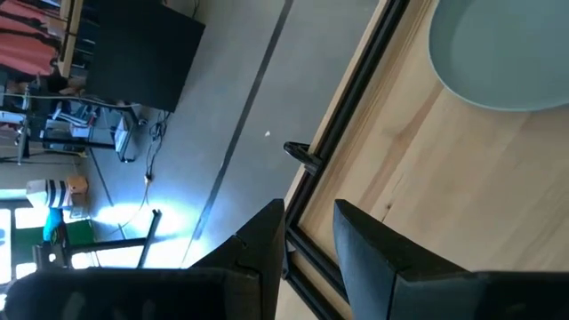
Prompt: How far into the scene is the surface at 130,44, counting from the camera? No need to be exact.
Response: approximately 235 cm

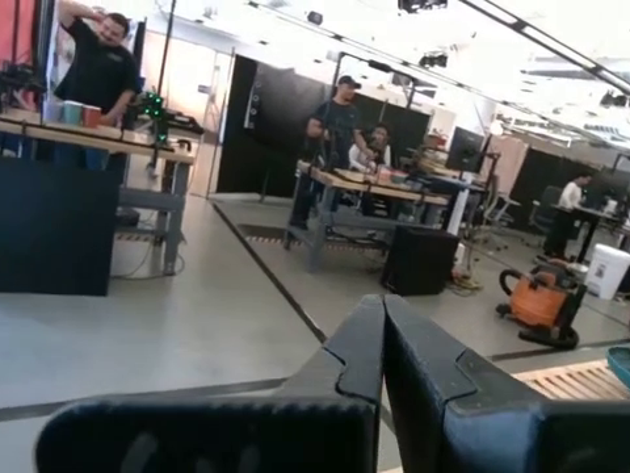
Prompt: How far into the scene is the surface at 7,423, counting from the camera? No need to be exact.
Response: approximately 161 cm

